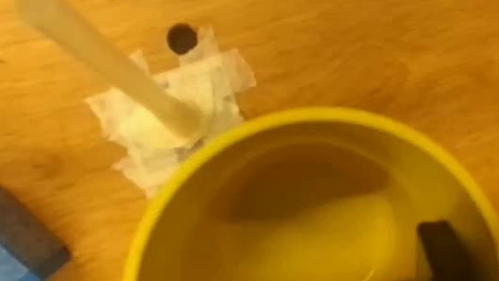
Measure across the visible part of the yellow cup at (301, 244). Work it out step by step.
Real size ≈ 8.0 cm
Opposite edges: (126, 273), (494, 213)
Size in the image = √((494 − 126)² + (273 − 213)²) = 373 px
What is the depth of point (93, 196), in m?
0.213
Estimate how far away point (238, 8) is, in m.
0.209
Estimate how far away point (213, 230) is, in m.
0.191
